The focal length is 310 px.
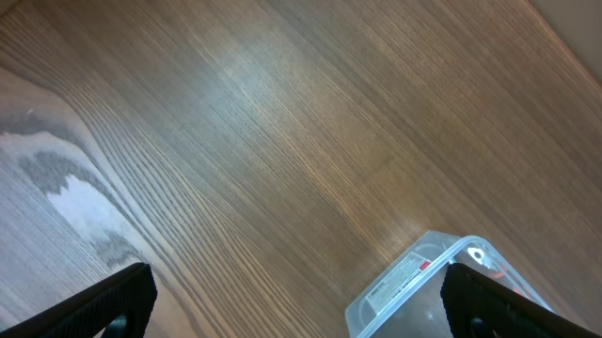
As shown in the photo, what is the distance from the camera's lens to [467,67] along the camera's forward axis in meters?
0.41

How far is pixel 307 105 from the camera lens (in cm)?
40.3

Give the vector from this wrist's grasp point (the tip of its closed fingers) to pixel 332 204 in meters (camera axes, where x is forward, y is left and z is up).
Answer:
(0.305, -0.041, -0.011)

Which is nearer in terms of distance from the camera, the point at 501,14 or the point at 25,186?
the point at 25,186

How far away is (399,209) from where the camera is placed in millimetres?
404

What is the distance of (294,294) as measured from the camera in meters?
0.40

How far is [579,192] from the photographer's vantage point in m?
0.41

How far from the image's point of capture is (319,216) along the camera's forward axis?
1.310 feet

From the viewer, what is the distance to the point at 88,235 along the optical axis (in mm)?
388

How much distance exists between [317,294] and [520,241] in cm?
28.3

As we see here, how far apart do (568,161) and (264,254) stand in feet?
1.41

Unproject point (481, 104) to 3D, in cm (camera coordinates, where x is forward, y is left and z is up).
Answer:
(41.1, -24.3, 8.9)

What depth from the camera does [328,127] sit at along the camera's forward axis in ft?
1.32

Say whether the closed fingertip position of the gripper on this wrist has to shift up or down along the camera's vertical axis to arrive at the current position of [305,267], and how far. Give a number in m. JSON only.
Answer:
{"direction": "down", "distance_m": 0.093}

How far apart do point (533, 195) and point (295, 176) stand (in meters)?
0.32

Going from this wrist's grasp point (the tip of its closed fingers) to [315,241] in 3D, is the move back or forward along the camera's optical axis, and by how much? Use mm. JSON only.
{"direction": "forward", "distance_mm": 303}

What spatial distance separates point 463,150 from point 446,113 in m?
0.06

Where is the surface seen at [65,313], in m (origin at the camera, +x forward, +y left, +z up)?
(0.063, 0.049, -0.030)

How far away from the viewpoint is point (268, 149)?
39.9 centimetres

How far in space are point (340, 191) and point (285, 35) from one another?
219 mm

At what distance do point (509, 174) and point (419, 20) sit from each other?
0.793ft

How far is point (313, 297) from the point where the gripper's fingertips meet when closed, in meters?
0.33

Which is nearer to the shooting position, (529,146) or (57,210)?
(57,210)

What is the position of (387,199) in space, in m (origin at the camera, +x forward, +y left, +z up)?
(0.403, -0.112, -0.039)
